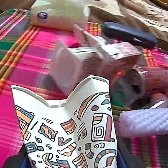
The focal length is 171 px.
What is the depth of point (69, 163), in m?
0.102
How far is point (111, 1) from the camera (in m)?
0.933
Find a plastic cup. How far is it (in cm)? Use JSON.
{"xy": [68, 68], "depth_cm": 22.1}
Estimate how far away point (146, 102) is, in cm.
23.4
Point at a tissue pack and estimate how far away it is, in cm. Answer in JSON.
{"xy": [60, 13], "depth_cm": 35.7}
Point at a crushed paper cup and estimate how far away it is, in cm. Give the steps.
Position in the image: (68, 137)
Endpoints: (23, 143), (115, 130)
Apparent size = √((115 − 23)² + (143 − 130)²) = 93 px
Real size ≈ 5.8 cm
Depth = focal length × real size ÷ apparent size = 171 × 5.8 ÷ 93 = 10.7 cm
